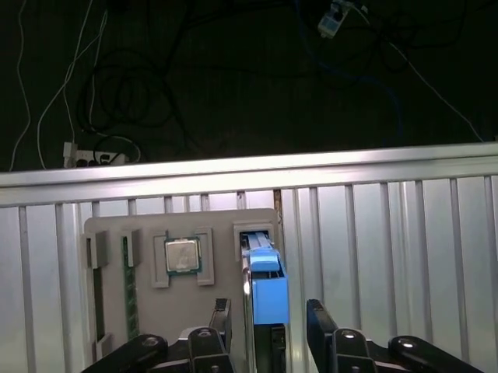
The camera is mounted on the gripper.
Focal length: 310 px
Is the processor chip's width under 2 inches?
Yep
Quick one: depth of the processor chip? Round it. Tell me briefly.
Roughly 12 inches from the viewpoint.
